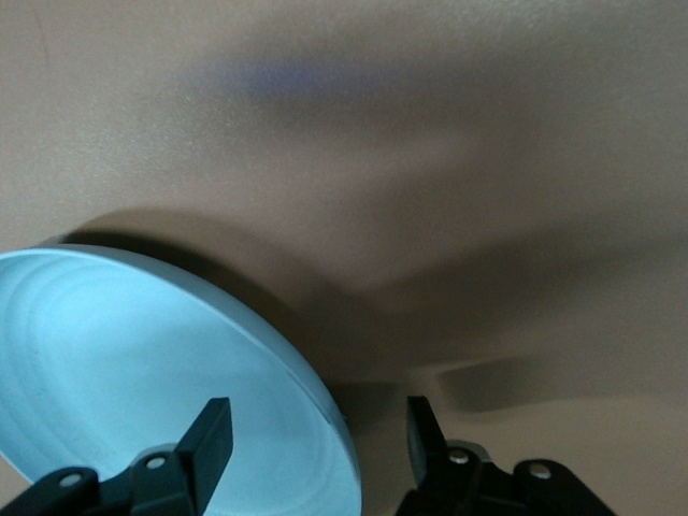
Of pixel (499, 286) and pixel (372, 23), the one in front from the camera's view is pixel (372, 23).
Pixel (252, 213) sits 13.6 cm from the camera.
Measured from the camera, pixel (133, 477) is 10.5 cm away.
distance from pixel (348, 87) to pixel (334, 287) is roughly 6.5 cm
